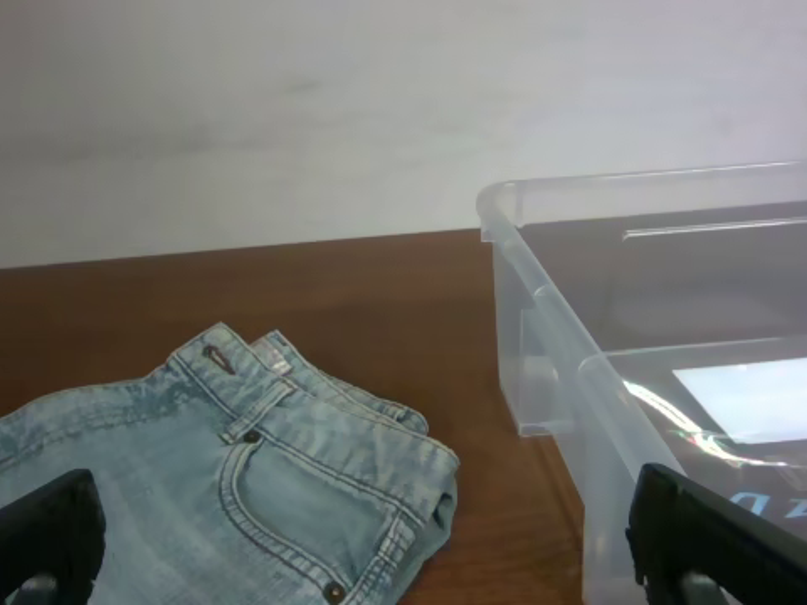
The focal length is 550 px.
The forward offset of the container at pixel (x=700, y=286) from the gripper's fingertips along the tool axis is 10.8 inches.
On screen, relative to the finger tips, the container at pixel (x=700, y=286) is higher.
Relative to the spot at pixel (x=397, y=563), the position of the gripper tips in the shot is higher.
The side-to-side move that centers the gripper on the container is 9.0 inches to the right.
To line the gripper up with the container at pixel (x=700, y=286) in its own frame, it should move 9.0 inches to the right and 3.3 inches down.
